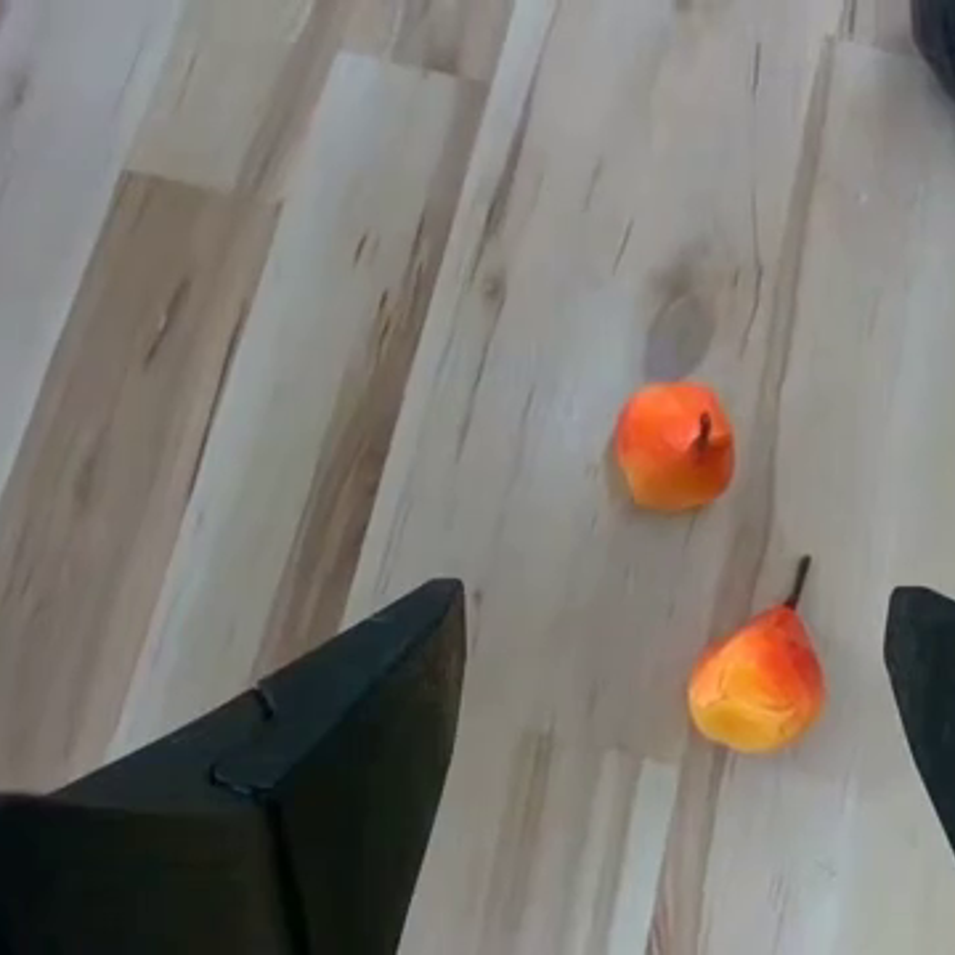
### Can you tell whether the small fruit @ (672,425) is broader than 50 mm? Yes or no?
No.

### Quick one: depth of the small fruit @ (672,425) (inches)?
7.8 in.

